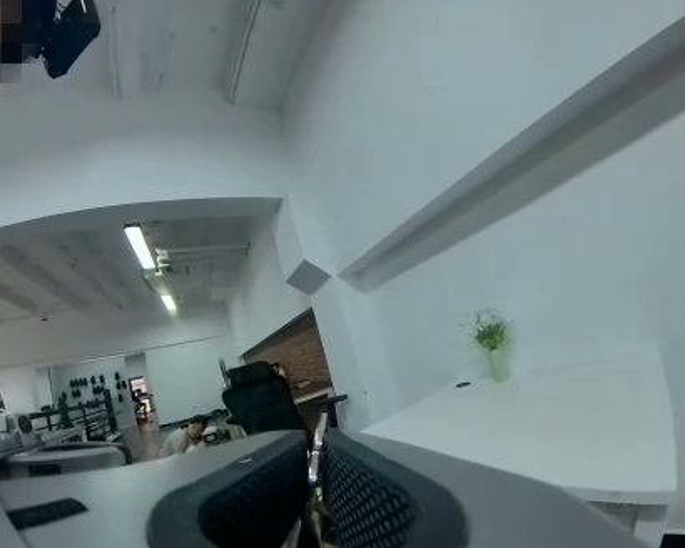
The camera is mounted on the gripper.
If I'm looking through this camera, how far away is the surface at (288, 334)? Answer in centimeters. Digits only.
334.2
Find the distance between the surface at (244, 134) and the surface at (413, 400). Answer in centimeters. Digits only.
232.7
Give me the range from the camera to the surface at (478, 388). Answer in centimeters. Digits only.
86.9
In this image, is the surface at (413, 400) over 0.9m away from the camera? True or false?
True.
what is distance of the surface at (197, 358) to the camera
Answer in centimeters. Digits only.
502.8
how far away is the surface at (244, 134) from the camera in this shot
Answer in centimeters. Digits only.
189.7
